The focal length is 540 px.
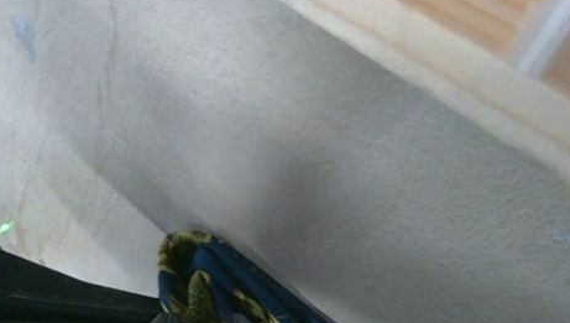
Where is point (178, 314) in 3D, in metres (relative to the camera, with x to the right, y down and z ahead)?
(-0.031, 0.045, 0.152)

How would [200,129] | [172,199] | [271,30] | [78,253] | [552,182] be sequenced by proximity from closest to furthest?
[552,182]
[271,30]
[200,129]
[172,199]
[78,253]

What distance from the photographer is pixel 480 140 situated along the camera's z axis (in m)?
0.11

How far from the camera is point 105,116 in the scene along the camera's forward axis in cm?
18.5

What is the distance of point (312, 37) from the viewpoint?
0.398 ft

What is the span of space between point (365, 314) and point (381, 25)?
0.11m

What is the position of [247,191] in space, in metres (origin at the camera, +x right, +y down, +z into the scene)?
(-0.011, 0.009, 0.154)

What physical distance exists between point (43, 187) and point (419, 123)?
0.19 metres

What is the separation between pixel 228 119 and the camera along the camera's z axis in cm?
14.8

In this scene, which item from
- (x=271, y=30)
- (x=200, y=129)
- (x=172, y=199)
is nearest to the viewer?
(x=271, y=30)

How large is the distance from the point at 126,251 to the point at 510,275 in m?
0.15

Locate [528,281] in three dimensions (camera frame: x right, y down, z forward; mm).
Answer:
(48, 24, 114)

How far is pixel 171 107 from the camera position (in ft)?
0.53

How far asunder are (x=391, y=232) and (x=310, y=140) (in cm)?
2.9

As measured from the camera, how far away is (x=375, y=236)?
133 millimetres

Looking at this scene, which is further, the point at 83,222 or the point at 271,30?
the point at 83,222

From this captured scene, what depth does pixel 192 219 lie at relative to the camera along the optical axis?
6.98 inches

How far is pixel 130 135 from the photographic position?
180 millimetres

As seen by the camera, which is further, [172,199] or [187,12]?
[172,199]

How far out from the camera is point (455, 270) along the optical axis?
0.403 feet

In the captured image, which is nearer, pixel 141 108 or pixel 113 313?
pixel 113 313

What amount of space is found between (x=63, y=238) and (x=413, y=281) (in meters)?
0.18
